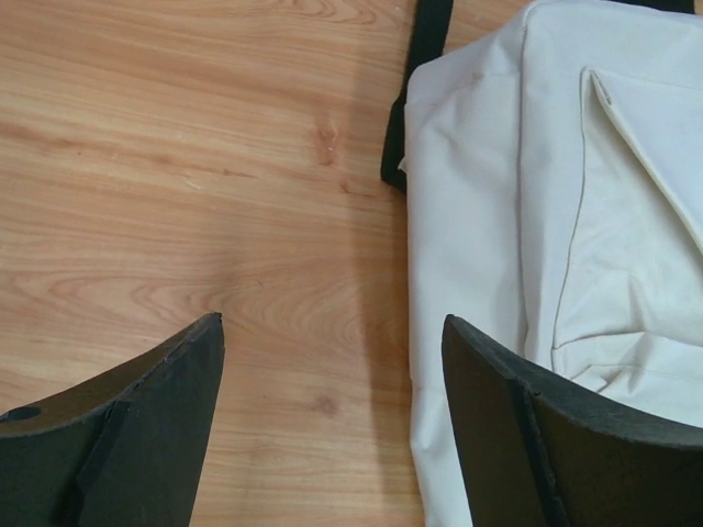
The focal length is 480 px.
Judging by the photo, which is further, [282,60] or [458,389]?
[282,60]

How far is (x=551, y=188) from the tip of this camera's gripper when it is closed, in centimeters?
14.5

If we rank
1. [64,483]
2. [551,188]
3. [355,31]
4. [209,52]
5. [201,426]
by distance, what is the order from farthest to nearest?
[355,31] > [209,52] > [551,188] > [201,426] > [64,483]

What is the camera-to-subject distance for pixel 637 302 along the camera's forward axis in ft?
0.849

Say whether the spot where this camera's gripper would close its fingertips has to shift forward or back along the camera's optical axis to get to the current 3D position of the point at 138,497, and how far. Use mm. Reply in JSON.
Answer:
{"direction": "back", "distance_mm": 66}

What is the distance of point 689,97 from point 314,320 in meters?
0.250

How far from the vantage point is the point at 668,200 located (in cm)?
25.5

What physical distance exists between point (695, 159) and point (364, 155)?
0.193 meters

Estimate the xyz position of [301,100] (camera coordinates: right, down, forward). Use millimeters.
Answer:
(-33, -108, 313)

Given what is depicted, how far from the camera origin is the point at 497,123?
24.1 cm

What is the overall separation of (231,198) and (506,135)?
0.536ft

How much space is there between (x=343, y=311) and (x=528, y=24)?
18.6 cm

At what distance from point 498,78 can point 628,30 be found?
3.04 inches

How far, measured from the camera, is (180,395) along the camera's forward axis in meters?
0.104

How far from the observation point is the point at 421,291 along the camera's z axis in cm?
26.8

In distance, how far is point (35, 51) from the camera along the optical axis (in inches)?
10.63

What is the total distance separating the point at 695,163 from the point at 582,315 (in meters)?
0.112

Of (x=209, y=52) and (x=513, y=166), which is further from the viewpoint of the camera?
(x=209, y=52)

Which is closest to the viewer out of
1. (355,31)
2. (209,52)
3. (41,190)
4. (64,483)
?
(64,483)

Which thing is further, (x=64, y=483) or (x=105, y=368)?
(x=105, y=368)

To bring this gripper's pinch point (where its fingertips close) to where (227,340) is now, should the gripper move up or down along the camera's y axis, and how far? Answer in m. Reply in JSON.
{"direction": "down", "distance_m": 0.028}

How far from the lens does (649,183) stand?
251 millimetres

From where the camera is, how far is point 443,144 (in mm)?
256

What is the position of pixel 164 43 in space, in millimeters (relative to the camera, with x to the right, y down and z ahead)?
(-117, -137, 292)

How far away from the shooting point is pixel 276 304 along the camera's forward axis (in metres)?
0.295

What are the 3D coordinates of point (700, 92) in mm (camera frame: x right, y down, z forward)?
(197, -96, 272)

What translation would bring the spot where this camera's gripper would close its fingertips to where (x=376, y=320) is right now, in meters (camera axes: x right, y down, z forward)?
(0.022, 0.018, 0.163)
